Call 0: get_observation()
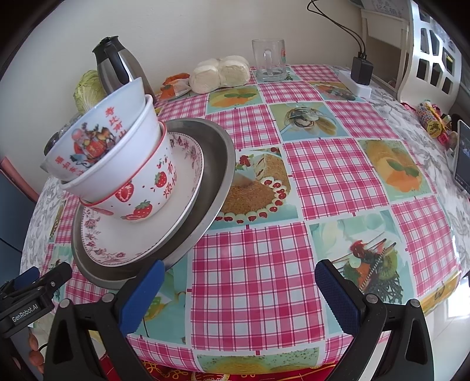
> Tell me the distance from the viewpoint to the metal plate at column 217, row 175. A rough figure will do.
158 mm
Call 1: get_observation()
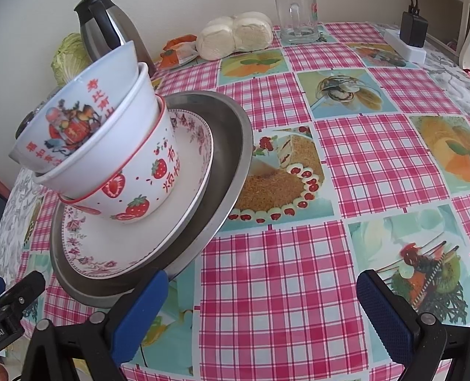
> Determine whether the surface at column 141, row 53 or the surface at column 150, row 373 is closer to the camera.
the surface at column 150, row 373
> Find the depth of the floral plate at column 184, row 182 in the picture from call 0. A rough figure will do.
188 mm
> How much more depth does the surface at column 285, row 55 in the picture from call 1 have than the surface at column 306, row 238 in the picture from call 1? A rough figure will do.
170 mm
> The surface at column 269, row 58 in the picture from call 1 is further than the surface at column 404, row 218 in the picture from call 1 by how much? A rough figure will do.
191 mm
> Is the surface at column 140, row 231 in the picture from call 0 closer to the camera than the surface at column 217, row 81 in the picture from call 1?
yes
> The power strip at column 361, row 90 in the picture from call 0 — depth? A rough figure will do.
284 mm
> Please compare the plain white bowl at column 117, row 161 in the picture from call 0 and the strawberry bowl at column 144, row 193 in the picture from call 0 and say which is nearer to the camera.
the plain white bowl
